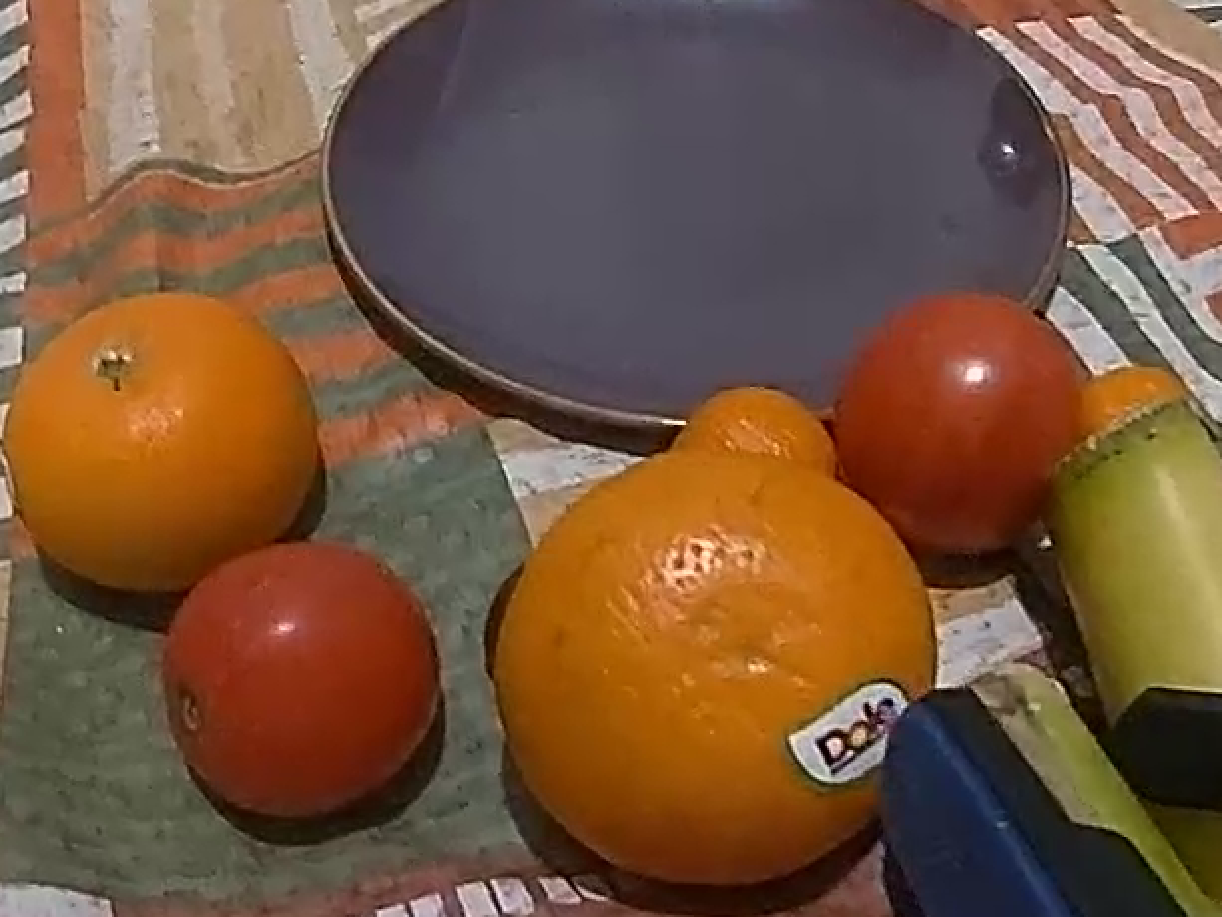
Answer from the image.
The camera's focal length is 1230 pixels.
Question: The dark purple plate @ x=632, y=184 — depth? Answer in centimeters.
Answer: In camera coordinates, the dark purple plate @ x=632, y=184 has a depth of 31.3 cm.

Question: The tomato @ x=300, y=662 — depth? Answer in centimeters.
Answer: In camera coordinates, the tomato @ x=300, y=662 has a depth of 18.4 cm.

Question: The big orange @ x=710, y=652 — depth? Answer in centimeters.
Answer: In camera coordinates, the big orange @ x=710, y=652 has a depth of 15.9 cm.

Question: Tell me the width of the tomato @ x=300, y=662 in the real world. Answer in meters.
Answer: Width-wise, the tomato @ x=300, y=662 comes in at 0.044 m.

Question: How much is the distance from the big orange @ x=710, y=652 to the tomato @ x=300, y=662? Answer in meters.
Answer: In the real scene, the big orange @ x=710, y=652 and the tomato @ x=300, y=662 are separated by 0.064 m, point to point.

